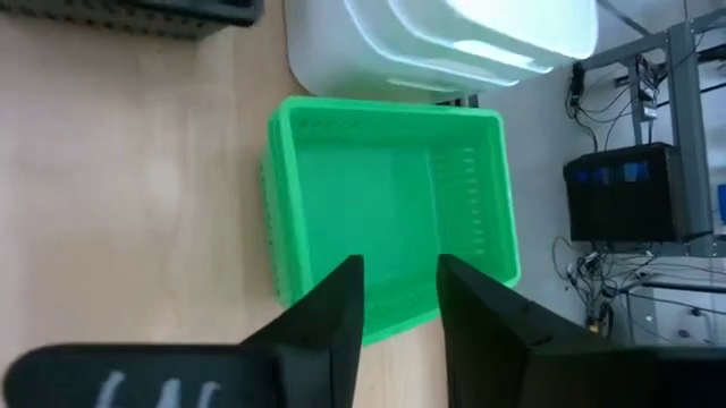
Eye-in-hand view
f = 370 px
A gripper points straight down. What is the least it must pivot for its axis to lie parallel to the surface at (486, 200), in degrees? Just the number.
5
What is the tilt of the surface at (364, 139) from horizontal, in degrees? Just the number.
82
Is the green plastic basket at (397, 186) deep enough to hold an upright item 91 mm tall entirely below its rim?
no
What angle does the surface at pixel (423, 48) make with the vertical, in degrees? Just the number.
6
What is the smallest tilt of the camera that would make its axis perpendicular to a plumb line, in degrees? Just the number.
54
